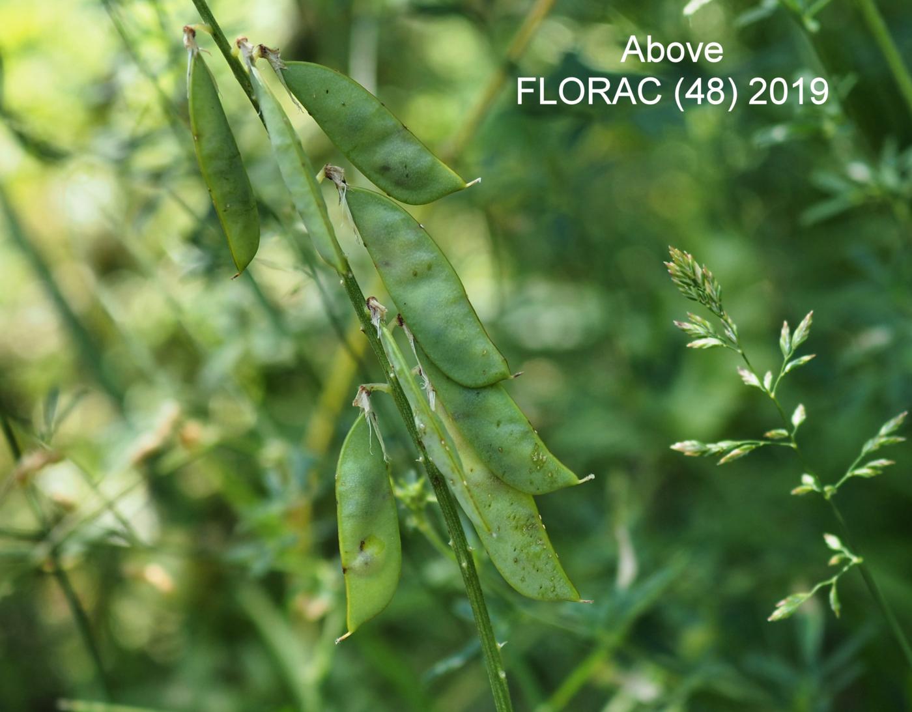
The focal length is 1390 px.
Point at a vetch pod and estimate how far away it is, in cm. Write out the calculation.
Position in the image: (487, 497)
Edge pixels: (380, 327), (558, 598)
Apparent size = sqrt((558 - 380)**2 + (598 - 327)**2) = 324 px
True size ~ 2.8 cm
Distance = focal length * true size / apparent size = 1390 * 2.8 / 324 = 12.0 cm
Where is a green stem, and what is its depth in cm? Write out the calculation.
Position in the image: (444, 508)
Edge pixels: (349, 271), (510, 709)
Apparent size = sqrt((510 - 349)**2 + (709 - 271)**2) = 467 px
True size ~ 4.0 cm
Distance = focal length * true size / apparent size = 1390 * 4.0 / 467 = 11.9 cm
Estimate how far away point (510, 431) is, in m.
0.122
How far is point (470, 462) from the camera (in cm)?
12.2
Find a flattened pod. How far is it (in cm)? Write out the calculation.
Position in the image: (221, 164)
Edge pixels: (191, 38), (249, 262)
Apparent size = sqrt((249 - 191)**2 + (262 - 38)**2) = 231 px
True size ~ 2.0 cm
Distance = focal length * true size / apparent size = 1390 * 2.0 / 231 = 12.0 cm
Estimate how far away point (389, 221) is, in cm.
12.2
